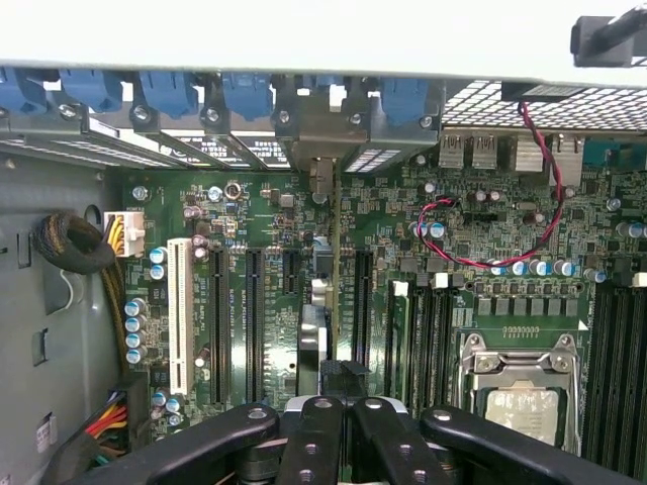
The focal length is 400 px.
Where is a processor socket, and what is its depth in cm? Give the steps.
Location: (522, 389)
Edge pixels: (455, 393), (577, 394)
Span in pixels = sqrt((577 - 455)^2 + (394 - 393)^2) = 122 px
Real span ≈ 7.4 cm
Depth = focal length * real span / span in pixels = 400 * 7.4 / 122 = 24.3 cm
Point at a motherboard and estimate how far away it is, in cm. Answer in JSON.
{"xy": [248, 253], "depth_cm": 22.2}
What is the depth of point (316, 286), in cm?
16.8
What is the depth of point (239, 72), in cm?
7.4
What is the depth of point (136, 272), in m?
0.224
